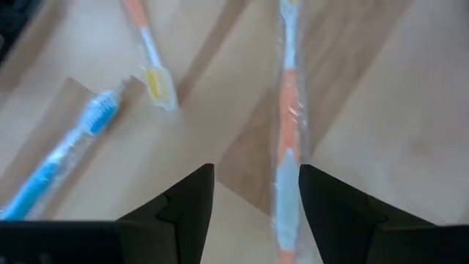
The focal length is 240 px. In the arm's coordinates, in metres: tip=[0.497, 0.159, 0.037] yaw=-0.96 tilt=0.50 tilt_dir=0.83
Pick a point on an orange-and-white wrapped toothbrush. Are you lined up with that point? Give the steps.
Orange-and-white wrapped toothbrush: pixel (288, 139)
Where the gripper would land: (259, 171)
Error right in the image ~ 0.017 m
Error up in the image ~ 0.020 m
Image right, in the arm's axes = (cos(yaw), sin(yaw)) = (cos(-0.96), sin(-0.96)) = (0.574, -0.819)
Image up, in the arm's axes = (-sin(yaw), cos(yaw)) = (0.819, 0.574)
Move = error right * image right + error up * image up = 0.017 * (0.574, -0.819) + 0.020 * (0.819, 0.574) = (0.026, -0.002) m
Goal = tip + move = (0.497, 0.159) + (0.026, -0.002) = (0.523, 0.157) m
Distance to move = sqrt(0.026**2 + (-0.002)**2) = 0.026 m
Lined up (within 0.02 m)? 0.026 >= 0.02, so no
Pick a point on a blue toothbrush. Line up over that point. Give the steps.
Blue toothbrush: pixel (66, 158)
Where the gripper would land: (259, 171)
Error right in the image ~ -0.135 m
Error up in the image ~ 0.008 m
Image right, in the arm's axes = (cos(yaw), sin(yaw)) = (cos(-0.96), sin(-0.96)) = (0.574, -0.819)
Image up, in the arm's axes = (-sin(yaw), cos(yaw)) = (0.819, 0.574)
Move = error right * image right + error up * image up = -0.135 * (0.574, -0.819) + 0.008 * (0.819, 0.574) = (-0.071, 0.115) m
Goal = tip + move = (0.497, 0.159) + (-0.071, 0.115) = (0.426, 0.274) m
Distance to move = sqrt((-0.071)**2 + 0.115**2) = 0.135 m
Lined up already (within 0.02 m)? 0.135 >= 0.02, so no
